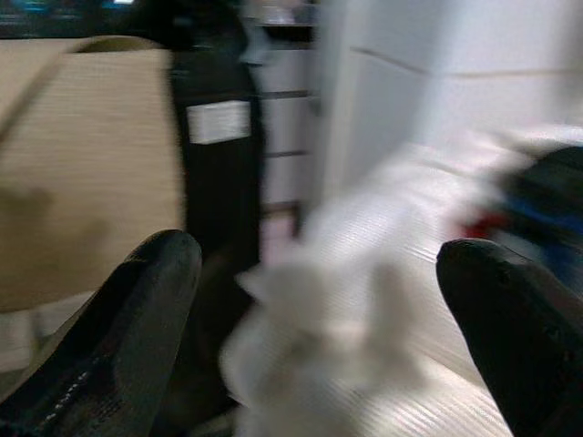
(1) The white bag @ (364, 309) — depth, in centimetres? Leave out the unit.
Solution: 16.5
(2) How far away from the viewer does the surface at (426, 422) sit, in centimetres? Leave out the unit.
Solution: 12.3
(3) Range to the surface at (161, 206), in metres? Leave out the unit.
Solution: 0.435
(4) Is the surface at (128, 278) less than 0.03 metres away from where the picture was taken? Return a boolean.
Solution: False
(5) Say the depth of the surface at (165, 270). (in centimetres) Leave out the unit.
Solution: 7.8
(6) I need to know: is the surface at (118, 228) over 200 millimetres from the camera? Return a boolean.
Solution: True
